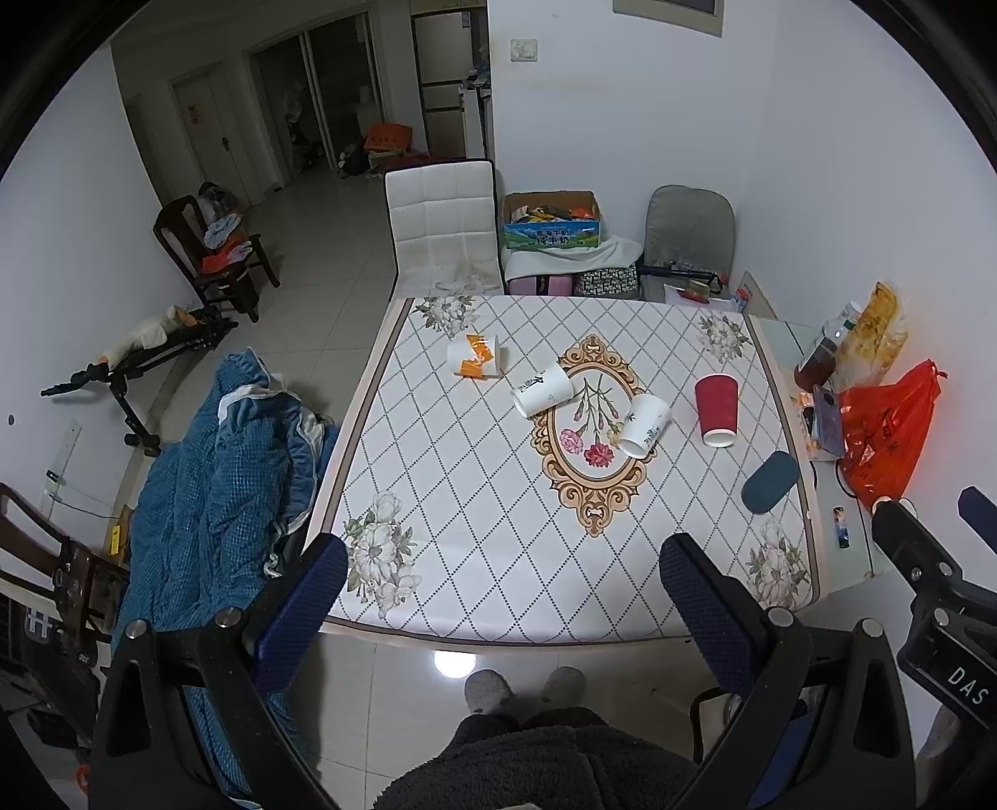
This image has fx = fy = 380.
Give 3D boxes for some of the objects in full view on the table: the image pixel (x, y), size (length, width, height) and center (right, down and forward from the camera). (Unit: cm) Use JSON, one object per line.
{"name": "dark blue oval case", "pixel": [769, 484], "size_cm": [11.2, 7.2, 6.8], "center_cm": [46.8, 13.3, 53.2]}
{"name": "white paper cup", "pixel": [649, 415], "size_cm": [9.2, 6.8, 7.0], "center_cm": [23.9, 3.9, 61.3]}
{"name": "white paper cup", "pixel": [548, 389], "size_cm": [10.0, 5.1, 6.9], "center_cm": [7.6, -1.3, 66.2]}
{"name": "white paper cup", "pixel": [473, 356], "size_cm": [9.2, 5.3, 7.8], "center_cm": [-4.6, -8.2, 71.4]}

